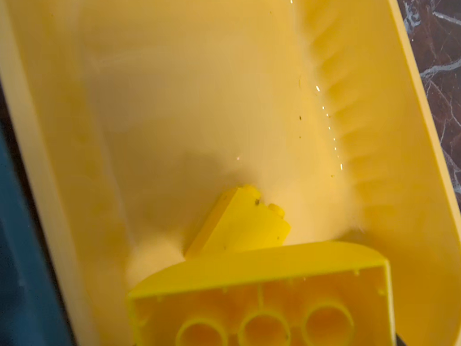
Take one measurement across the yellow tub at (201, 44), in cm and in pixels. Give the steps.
Physical size ≈ 16.7 cm
Opposite edges: (32, 188), (420, 81)
Apparent size = √((420 − 32)² + (188 − 81)²) = 402 px
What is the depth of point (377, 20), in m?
0.162
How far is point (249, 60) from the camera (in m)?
0.189
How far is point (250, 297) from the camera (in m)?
0.069
